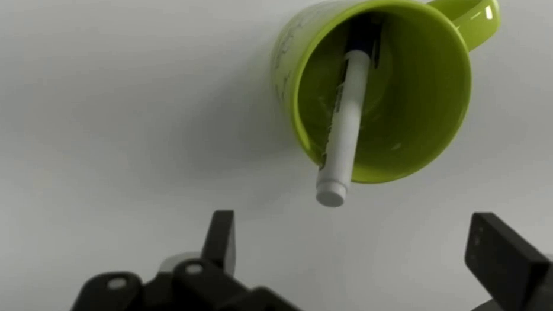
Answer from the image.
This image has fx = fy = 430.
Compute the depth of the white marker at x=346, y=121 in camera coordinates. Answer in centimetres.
The camera is 20.5 centimetres from the white marker at x=346, y=121.
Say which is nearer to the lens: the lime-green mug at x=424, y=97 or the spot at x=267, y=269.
It's the lime-green mug at x=424, y=97.
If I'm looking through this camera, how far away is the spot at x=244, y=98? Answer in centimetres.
Approximately 28.7 centimetres.
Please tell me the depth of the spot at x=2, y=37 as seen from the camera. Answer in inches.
10.1 inches or so.
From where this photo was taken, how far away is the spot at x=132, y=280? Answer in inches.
That's 4.2 inches.
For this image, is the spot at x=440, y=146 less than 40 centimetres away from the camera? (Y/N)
Y
